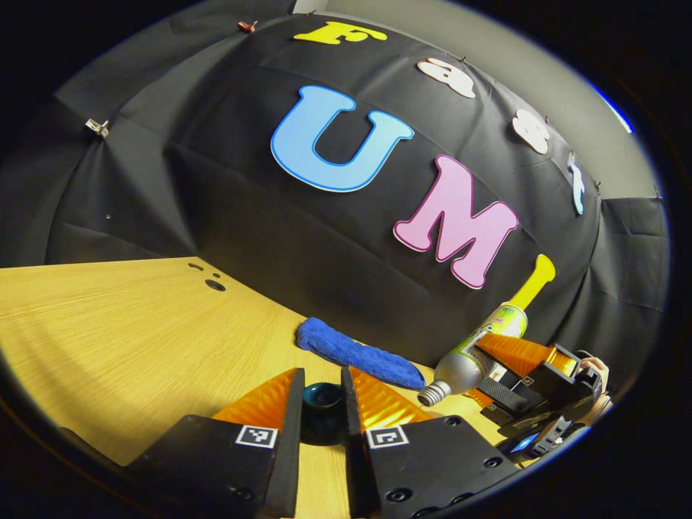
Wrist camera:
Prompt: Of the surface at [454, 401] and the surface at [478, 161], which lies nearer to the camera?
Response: The surface at [454, 401]

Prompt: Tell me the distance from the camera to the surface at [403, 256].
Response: Roughly 25in

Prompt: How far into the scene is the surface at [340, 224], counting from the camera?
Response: Roughly 24in

